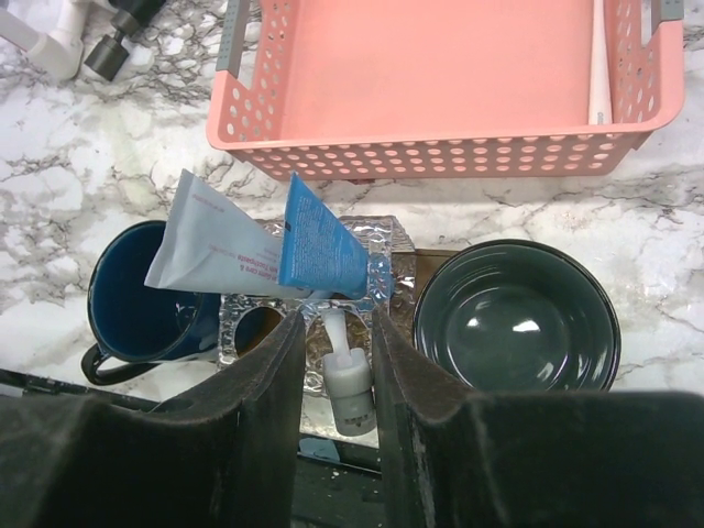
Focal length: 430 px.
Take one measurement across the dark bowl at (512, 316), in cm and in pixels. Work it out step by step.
Physical size ≈ 8.7 cm
Opposite edges: (415, 315), (615, 315)
Size in pixels = 615 − 415 = 200 px
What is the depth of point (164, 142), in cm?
43.4
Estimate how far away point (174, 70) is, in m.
0.451
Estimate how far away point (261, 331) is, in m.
0.259
